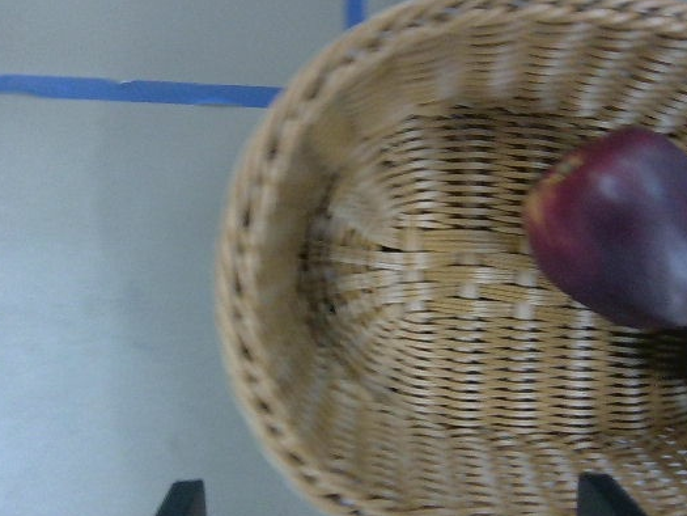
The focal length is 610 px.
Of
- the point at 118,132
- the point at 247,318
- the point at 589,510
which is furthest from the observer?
the point at 118,132

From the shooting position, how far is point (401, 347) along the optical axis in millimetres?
303

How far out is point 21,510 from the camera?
1.001 ft

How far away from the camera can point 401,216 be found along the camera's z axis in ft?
0.96

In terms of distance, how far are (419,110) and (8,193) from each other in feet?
0.63

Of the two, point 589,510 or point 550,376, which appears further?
point 550,376

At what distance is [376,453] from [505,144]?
160 millimetres

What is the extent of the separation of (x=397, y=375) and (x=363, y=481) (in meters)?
0.06

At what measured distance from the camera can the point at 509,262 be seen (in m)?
0.30

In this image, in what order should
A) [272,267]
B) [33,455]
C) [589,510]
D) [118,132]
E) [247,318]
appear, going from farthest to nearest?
[33,455]
[118,132]
[272,267]
[247,318]
[589,510]

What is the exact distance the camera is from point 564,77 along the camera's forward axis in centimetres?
27.4

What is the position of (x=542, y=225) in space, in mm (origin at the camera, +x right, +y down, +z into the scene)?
(87, -14, 267)

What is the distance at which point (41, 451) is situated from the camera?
11.85 inches

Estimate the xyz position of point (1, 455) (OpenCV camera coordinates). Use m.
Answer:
(-0.170, 0.098, 0.299)

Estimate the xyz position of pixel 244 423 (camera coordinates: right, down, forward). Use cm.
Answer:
(-5.1, 8.6, 31.2)

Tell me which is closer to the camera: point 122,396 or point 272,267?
point 272,267

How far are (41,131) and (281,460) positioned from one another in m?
0.18

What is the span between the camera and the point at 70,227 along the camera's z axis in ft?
0.93

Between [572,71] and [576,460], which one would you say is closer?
[572,71]

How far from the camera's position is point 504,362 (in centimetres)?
31.2

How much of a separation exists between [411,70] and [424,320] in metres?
0.12

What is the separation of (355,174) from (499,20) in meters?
0.09

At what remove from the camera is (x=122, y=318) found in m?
0.29
